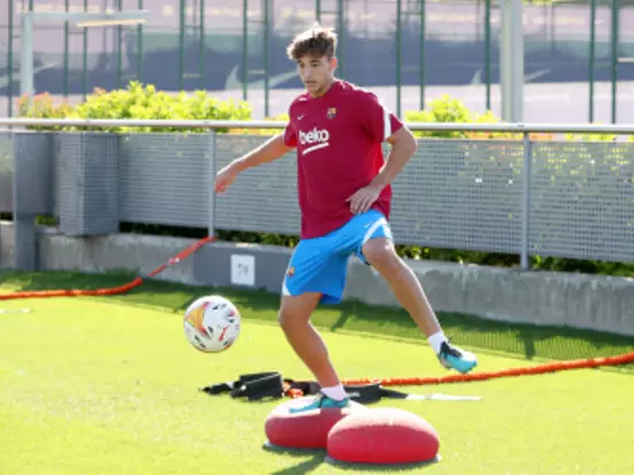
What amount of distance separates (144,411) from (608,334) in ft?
13.9

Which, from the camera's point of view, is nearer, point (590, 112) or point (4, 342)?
point (4, 342)

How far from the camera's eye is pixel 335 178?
766cm

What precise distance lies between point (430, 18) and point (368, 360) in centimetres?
2221

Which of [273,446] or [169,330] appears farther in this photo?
[169,330]

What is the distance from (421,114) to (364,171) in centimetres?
663

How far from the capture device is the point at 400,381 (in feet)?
31.1

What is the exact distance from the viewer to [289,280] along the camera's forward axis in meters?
7.75

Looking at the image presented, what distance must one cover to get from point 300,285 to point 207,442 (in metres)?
0.95

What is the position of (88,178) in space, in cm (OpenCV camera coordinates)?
(-243, -62, 1587)

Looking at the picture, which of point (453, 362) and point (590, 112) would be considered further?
point (590, 112)

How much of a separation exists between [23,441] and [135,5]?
104 ft

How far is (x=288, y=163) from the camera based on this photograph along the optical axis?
14202 mm

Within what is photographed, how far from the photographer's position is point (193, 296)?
14.1 meters

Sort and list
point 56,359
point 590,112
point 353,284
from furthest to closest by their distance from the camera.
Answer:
point 590,112
point 353,284
point 56,359

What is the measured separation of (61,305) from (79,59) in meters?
26.3

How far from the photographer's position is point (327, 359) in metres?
7.79

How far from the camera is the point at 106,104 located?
18.2 meters

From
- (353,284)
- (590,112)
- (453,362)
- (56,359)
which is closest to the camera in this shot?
(453,362)

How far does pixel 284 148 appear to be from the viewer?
8304 millimetres

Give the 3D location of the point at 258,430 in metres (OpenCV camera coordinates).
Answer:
(-0.32, 1.04, 8.04)

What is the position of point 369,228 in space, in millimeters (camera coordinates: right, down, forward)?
(266, -46, 7514)

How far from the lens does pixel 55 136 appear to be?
1639cm
